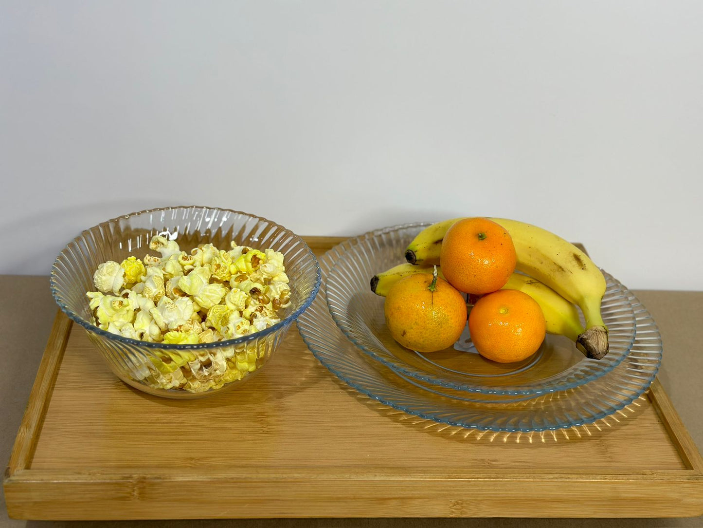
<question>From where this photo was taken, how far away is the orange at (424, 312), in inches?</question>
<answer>28 inches.</answer>
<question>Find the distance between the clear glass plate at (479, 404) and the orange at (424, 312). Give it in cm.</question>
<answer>8 centimeters.</answer>
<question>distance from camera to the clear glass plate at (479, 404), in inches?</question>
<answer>28 inches.</answer>
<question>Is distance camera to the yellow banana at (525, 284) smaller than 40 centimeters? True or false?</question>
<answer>False.</answer>
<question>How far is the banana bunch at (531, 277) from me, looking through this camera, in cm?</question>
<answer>78 centimeters.</answer>
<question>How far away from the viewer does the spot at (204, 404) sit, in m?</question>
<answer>0.70 meters.</answer>
